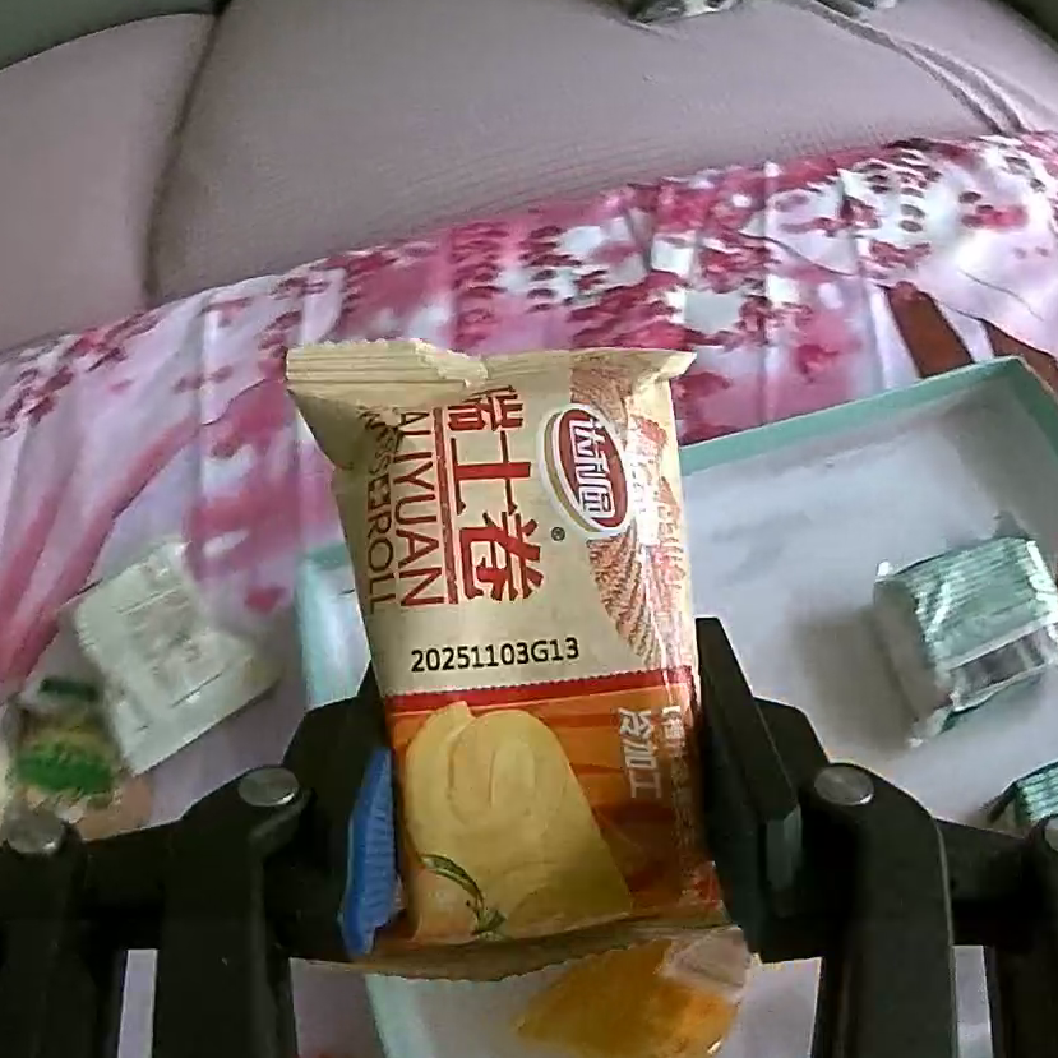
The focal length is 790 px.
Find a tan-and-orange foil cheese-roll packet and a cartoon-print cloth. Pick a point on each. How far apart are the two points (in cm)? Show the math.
Tan-and-orange foil cheese-roll packet: at (509, 498), depth ≈ 10.2 cm
Cartoon-print cloth: at (828, 278), depth ≈ 35.7 cm
Gap across the image ≈ 16.6 cm
Depth gap = 35.7 - 10.2 = 25.5 cm
Total distance = sqrt(gap across the image^2 + depth gap^2) = sqrt(16.6^2 + 25.5^2) = 30.4 cm
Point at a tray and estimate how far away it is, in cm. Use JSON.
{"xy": [793, 509], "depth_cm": 28.4}
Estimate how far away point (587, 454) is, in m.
0.106
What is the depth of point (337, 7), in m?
0.595
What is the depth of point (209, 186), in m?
0.463
